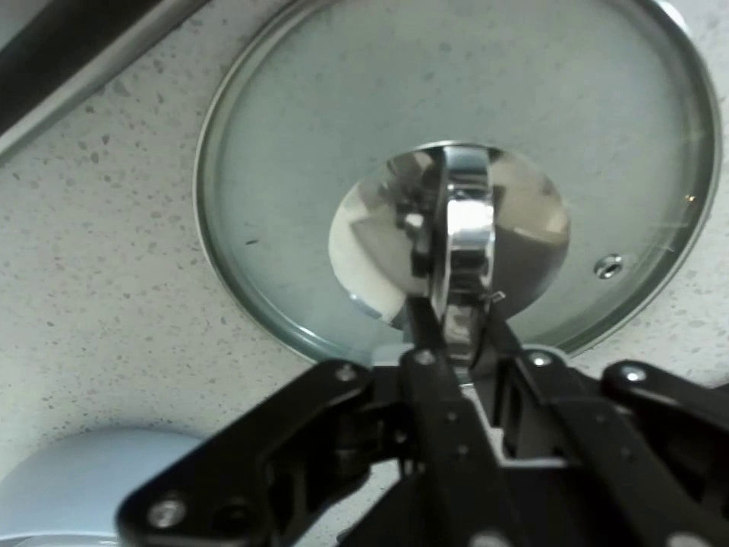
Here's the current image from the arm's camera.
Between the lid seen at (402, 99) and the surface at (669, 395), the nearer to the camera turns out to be the surface at (669, 395).
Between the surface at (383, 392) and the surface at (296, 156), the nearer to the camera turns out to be the surface at (383, 392).
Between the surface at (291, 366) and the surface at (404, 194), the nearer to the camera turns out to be the surface at (404, 194).
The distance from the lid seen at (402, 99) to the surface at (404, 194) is 1.2 inches.
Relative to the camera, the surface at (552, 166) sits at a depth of 7.5 inches.
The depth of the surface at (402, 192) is 7.4 inches.
